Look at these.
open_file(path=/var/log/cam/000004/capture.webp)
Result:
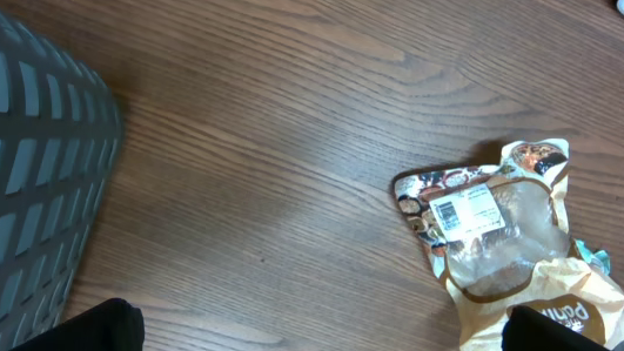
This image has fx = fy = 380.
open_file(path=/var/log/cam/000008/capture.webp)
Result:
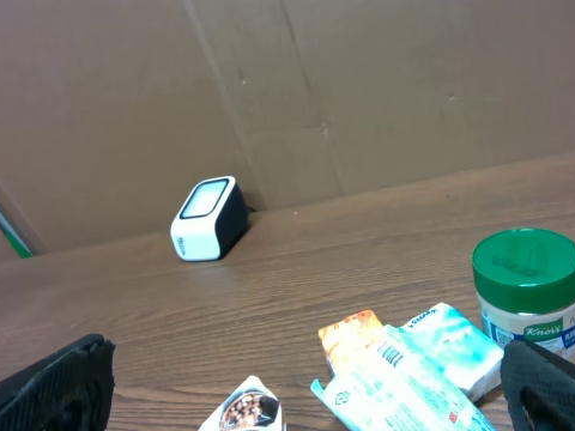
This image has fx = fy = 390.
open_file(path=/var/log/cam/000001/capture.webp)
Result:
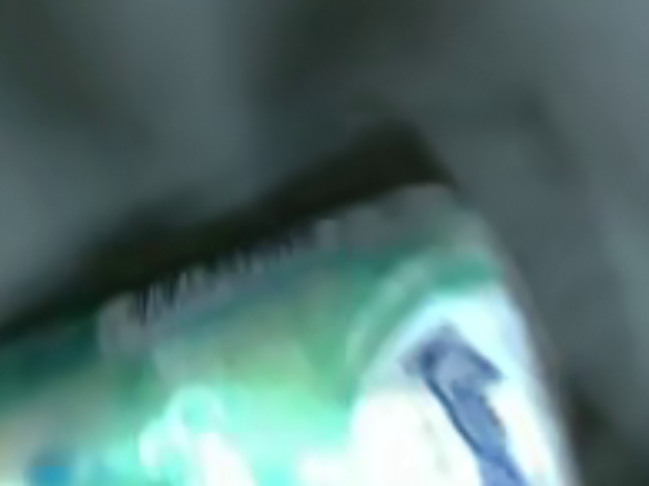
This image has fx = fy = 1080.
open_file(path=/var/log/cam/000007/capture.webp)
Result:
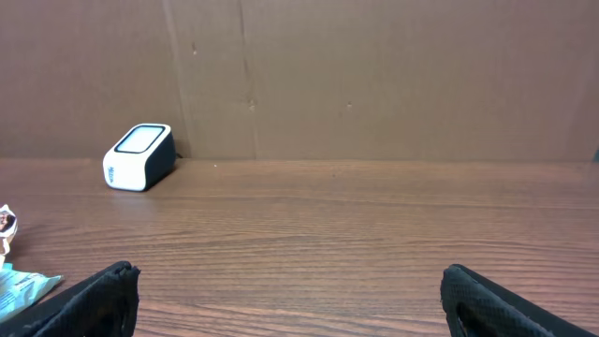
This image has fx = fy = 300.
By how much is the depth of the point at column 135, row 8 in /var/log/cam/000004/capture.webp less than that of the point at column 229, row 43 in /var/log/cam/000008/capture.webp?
27.1 centimetres

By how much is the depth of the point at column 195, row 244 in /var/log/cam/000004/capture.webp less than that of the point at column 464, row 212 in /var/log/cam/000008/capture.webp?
13.2 centimetres

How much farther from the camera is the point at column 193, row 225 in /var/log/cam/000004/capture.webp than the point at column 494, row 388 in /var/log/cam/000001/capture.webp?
21.6 centimetres

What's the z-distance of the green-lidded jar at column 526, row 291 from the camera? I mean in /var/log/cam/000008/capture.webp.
22.4 centimetres

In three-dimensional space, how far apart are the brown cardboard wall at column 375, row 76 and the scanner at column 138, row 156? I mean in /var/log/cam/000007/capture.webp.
44.8 centimetres

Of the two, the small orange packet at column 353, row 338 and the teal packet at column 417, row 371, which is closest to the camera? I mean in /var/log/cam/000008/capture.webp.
the teal packet

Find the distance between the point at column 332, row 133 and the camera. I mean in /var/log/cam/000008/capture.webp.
61.2 centimetres

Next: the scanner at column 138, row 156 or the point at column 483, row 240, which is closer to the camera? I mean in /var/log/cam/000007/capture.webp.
the point at column 483, row 240

